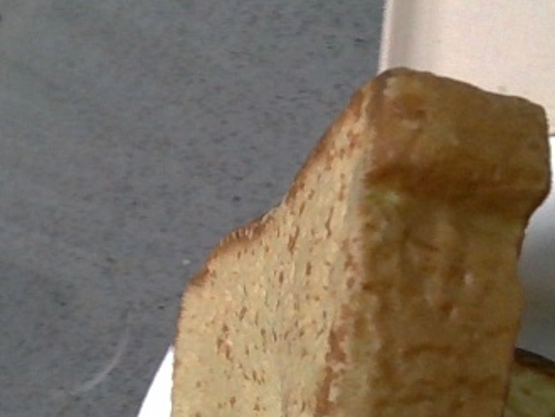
Is the distance from the camera to the point at (x=422, y=135) smaller than the distance from the camera to the point at (x=103, y=71)?
=> yes
Which is closer to where the photo was taken from, the point at (x=493, y=207) or the point at (x=283, y=155)?
=> Between the point at (x=493, y=207) and the point at (x=283, y=155), the one that comes first in depth is the point at (x=493, y=207).
Is it the point at (x=354, y=36) or the point at (x=360, y=234) that's closer to the camera?
=> Between the point at (x=360, y=234) and the point at (x=354, y=36), the nearer to the camera turns out to be the point at (x=360, y=234).
depth of the point at (x=533, y=165)
=> The point at (x=533, y=165) appears at a camera distance of 63 millimetres.
